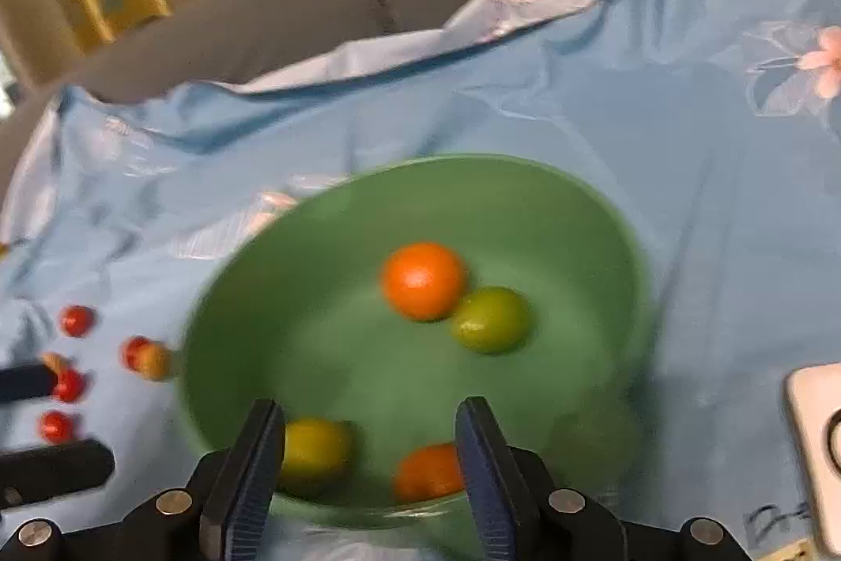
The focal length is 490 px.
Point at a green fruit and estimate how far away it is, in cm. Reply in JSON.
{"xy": [492, 317], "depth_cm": 23.7}
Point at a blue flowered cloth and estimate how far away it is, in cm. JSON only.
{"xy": [756, 125], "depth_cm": 32.9}
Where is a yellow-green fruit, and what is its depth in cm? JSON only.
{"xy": [317, 446], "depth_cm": 20.9}
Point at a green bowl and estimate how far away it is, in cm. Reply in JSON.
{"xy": [295, 325], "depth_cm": 28.3}
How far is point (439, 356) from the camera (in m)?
0.26
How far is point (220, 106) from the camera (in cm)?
59.0
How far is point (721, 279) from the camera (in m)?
0.23
